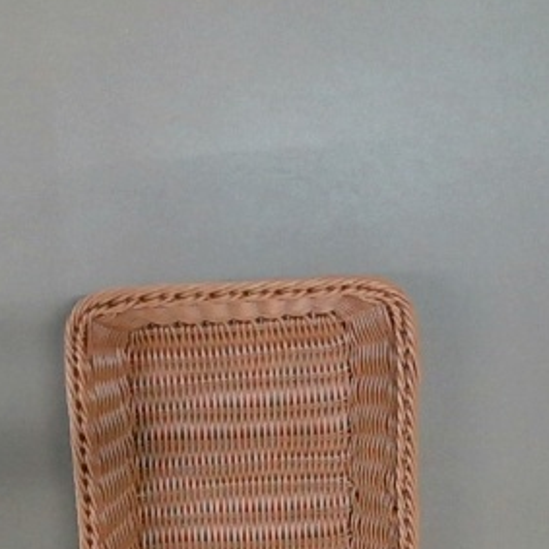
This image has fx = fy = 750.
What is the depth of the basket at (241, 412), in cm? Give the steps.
True size ≈ 23.7 cm
Opposite edges: (80, 515), (414, 500)
Apparent size = √((414 − 80)² + (515 − 500)²) = 334 px
Depth = focal length × true size ÷ apparent size = 750 × 23.7 ÷ 334 = 53.2 cm
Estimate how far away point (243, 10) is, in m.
0.546
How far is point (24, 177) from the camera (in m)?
0.558
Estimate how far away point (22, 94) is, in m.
0.550
